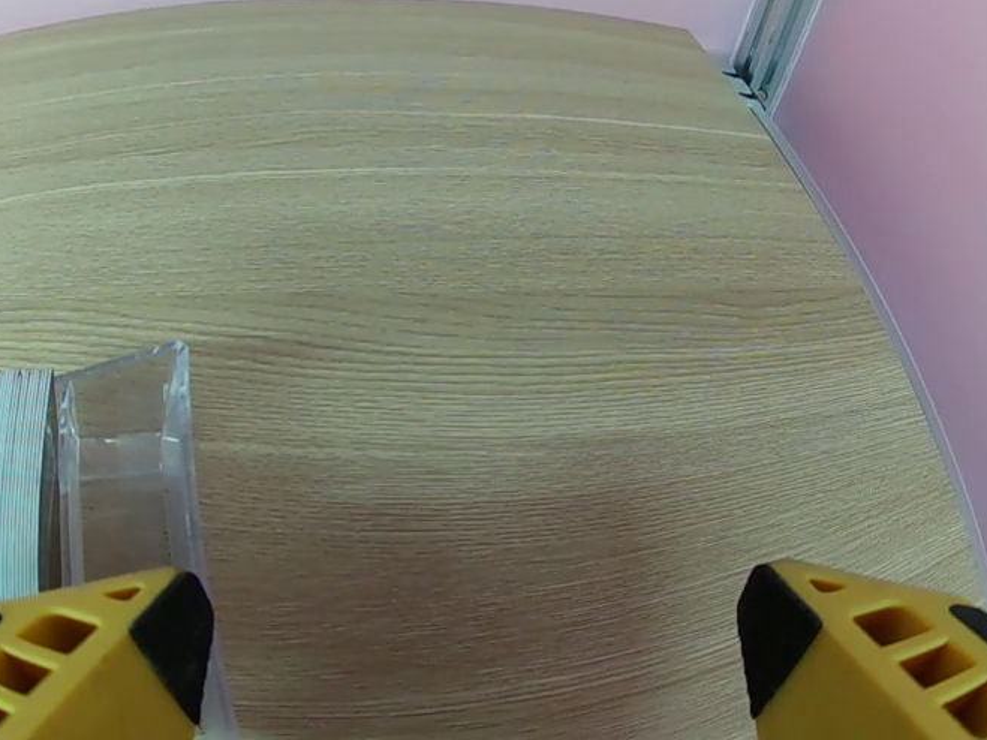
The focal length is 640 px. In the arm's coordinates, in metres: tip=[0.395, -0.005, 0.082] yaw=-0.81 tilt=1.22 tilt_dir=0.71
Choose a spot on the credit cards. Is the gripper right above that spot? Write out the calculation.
Credit cards: pixel (8, 487)
Spot straight below the gripper: (438, 676)
Gap right in the image ≈ -0.099 m
Gap up in the image ≈ 0.014 m
Image right, in the arm's axes = (cos(yaw), sin(yaw)) = (cos(-0.81), sin(-0.81)) = (0.689, -0.724)
Image up, in the arm's axes = (-sin(yaw), cos(yaw)) = (0.724, 0.689)
Move = gap right · image right + gap up · image up = -0.099 · (0.689, -0.724) + 0.014 · (0.724, 0.689) = (-0.058, 0.081) m
Goal = tip + move = (0.395, -0.005) + (-0.058, 0.081) = (0.337, 0.076) m
Length of the move = √((-0.058)² + 0.081²) = 0.100 m
Lined up (within 0.02 m)? 0.100 ≥ 0.02, so no
